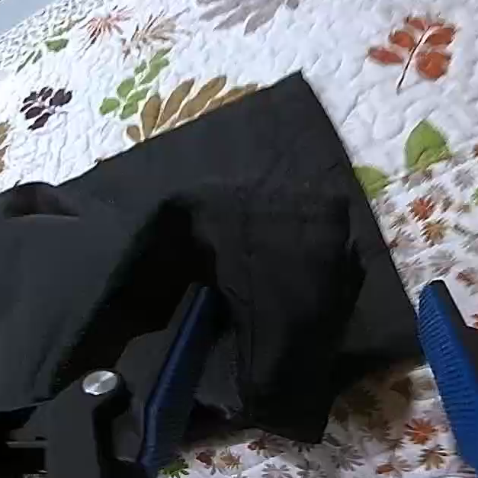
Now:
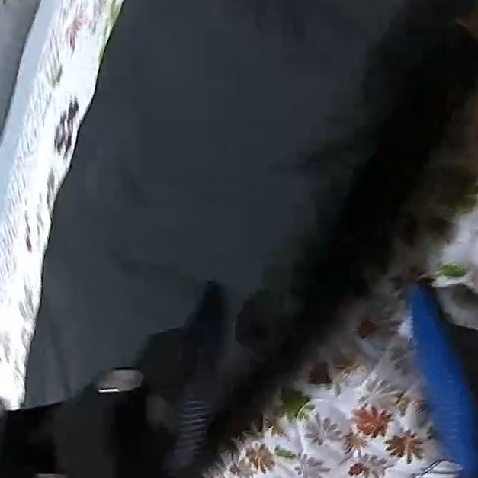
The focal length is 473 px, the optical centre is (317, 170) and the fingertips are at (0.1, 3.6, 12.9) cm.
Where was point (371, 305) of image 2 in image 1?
[268, 436]
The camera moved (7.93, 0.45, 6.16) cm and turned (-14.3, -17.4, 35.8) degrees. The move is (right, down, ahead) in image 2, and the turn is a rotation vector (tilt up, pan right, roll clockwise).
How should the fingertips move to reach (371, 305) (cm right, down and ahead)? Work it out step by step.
Match in image 1: (268, 436)
Lens distortion: too large to triangulate
Depth by eye ≈ 14.3 cm
Right of the camera = (x - centre x) × depth / focal length = (371 - 317) × 14.3 / 473 = 1.6 cm
Down from the camera = (y - centre y) × depth / focal length = (305 - 170) × 14.3 / 473 = 4.1 cm
From the fingertips = (right, down, depth) - fingertips = (1.6, 4.1, 14.3) - (0.1, 3.6, 12.9) = (1.5, 0.5, 1.4) cm
Between the fingers? maybe
